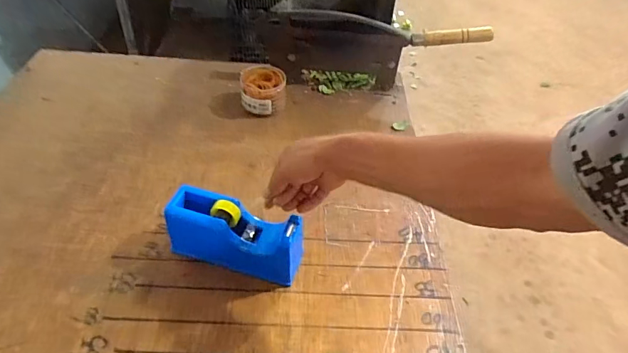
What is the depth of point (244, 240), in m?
0.59
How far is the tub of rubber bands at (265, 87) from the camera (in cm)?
91.5
